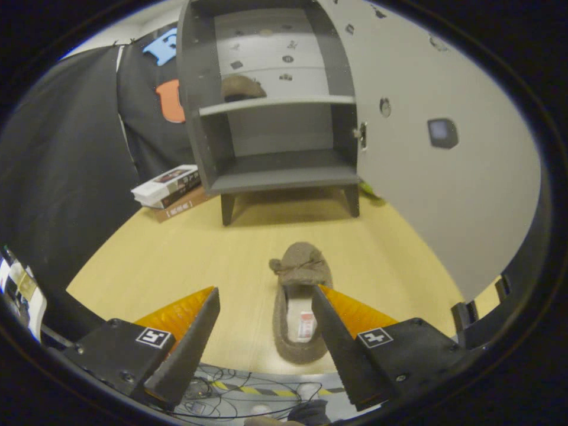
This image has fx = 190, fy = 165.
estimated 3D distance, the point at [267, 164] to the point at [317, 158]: 15.4 centimeters
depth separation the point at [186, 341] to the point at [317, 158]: 48.8 centimeters
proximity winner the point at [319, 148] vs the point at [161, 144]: The point at [319, 148]
